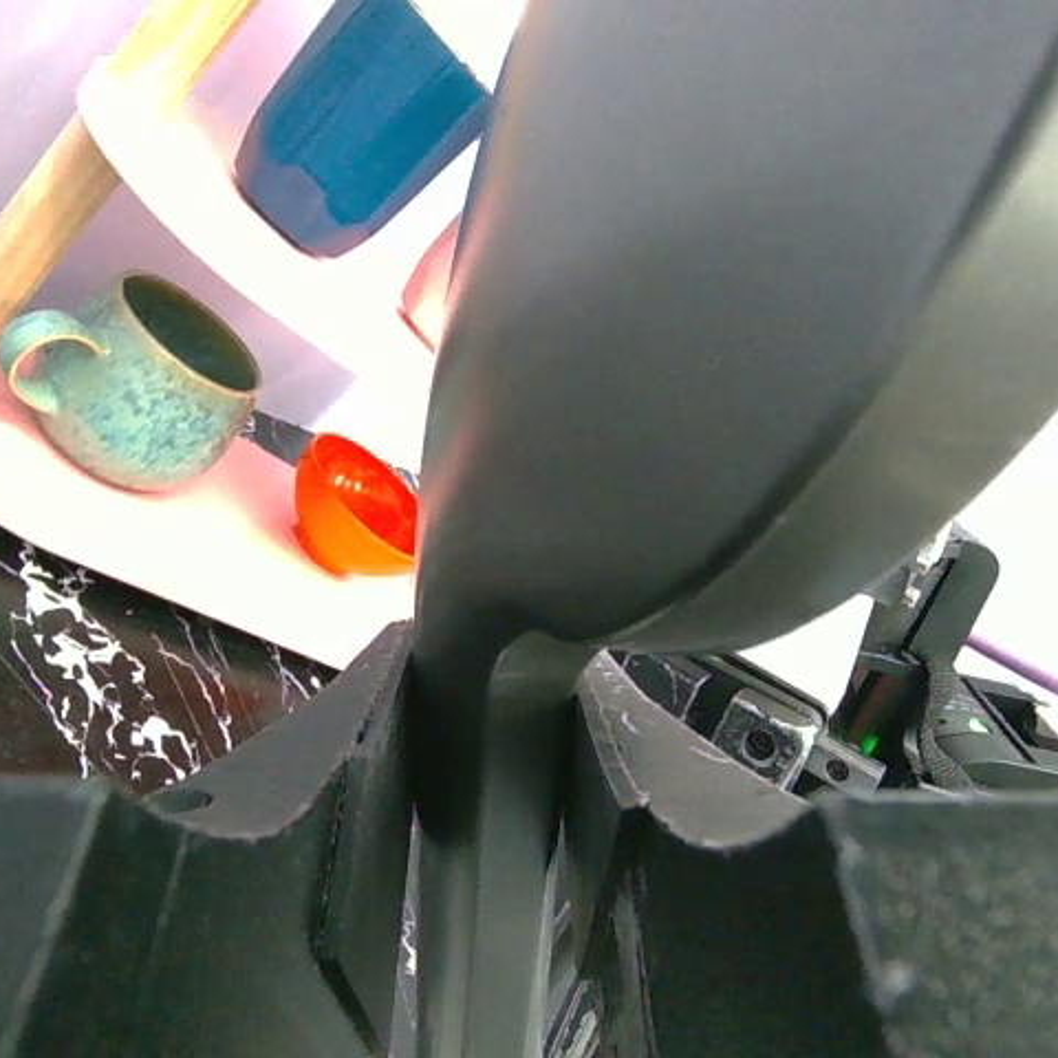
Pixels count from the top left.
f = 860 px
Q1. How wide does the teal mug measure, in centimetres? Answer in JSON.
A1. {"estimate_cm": 10.2}

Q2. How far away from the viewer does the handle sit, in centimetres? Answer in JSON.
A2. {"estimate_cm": 38.3}

